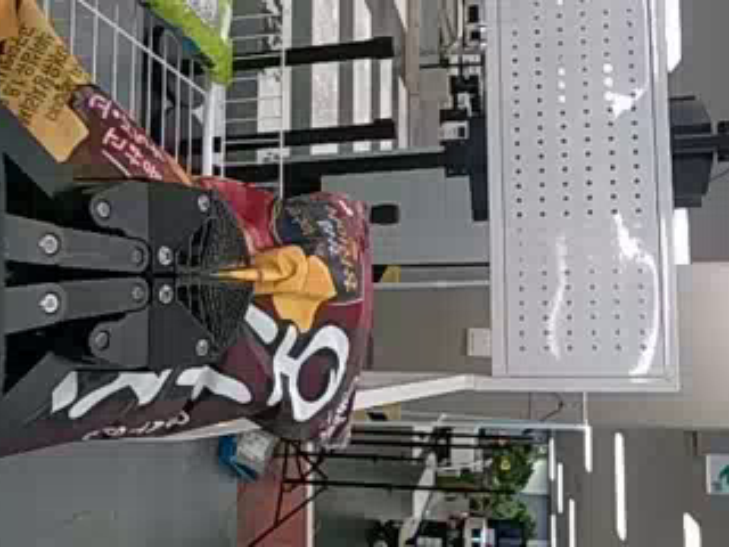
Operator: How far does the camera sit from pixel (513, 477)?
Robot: Depth: 124.9 inches.
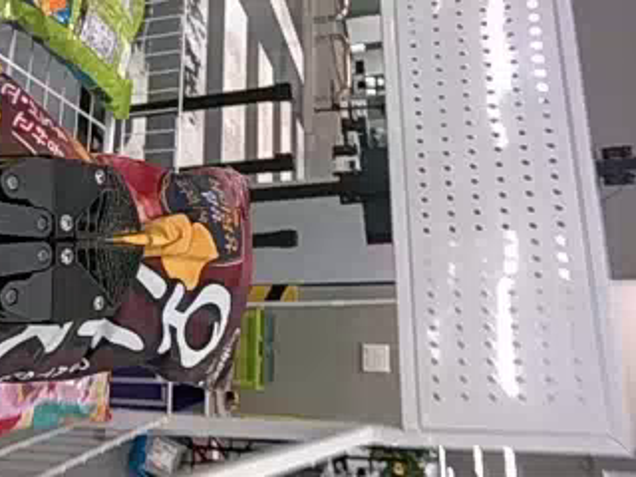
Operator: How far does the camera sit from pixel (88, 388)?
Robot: Depth: 15.5 inches.
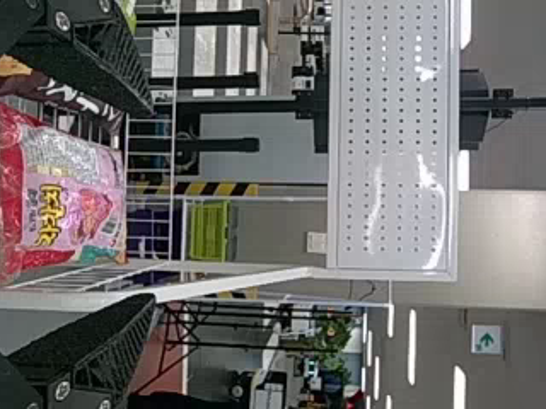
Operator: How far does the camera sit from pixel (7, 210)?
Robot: Depth: 14.3 inches.
